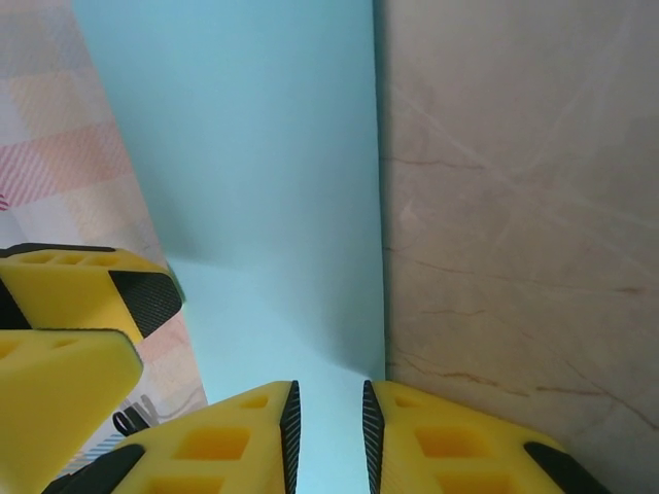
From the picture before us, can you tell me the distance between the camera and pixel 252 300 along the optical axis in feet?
0.370

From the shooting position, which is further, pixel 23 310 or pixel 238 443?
pixel 23 310

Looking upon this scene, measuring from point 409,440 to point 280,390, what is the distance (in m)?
0.029

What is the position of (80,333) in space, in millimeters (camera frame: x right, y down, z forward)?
(-62, 22, 103)

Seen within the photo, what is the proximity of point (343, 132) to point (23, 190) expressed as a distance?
0.567 meters

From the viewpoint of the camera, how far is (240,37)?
74 millimetres

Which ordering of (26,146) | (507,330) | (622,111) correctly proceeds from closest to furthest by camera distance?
(622,111), (507,330), (26,146)

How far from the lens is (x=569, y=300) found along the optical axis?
5.4cm

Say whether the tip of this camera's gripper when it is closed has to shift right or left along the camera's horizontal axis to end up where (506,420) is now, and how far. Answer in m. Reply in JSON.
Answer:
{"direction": "right", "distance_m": 0.030}

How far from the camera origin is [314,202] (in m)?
0.079

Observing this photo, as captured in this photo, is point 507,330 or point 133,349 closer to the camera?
point 507,330

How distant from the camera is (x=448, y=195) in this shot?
0.199ft

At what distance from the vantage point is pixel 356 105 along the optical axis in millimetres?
64

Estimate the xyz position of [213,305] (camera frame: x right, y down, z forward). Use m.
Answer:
(-0.037, 0.019, 0.133)

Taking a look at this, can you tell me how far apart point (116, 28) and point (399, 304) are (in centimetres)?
9.7

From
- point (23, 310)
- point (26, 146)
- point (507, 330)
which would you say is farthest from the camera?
point (26, 146)

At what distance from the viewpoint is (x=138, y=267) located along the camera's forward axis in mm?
147

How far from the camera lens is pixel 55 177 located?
482 millimetres

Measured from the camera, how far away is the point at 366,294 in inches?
3.21

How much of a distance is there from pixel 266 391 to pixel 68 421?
0.167 feet

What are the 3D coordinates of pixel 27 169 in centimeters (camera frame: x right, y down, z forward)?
(-34.7, -9.3, 46.8)

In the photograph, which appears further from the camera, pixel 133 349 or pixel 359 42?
pixel 133 349

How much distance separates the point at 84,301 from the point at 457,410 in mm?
131

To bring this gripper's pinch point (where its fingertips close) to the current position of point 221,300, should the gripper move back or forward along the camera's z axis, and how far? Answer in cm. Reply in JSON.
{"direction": "forward", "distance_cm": 3.4}

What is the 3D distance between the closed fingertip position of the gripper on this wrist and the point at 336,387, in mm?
11

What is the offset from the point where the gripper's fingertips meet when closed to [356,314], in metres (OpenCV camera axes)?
(0.005, -0.021, -0.007)

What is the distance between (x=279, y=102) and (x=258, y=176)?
18 mm
